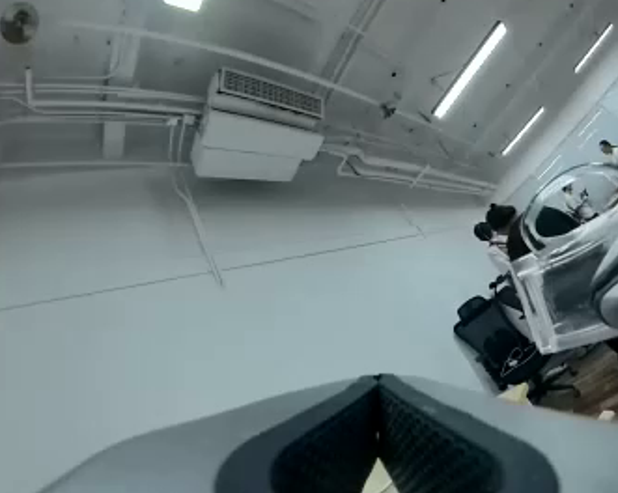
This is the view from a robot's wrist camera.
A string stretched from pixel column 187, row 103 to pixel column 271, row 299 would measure 4.9 ft.
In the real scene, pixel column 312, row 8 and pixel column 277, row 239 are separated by 6.3 ft, point to point.
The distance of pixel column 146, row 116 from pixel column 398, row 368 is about 8.1 ft.
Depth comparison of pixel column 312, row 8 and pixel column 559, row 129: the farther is pixel column 559, row 129.
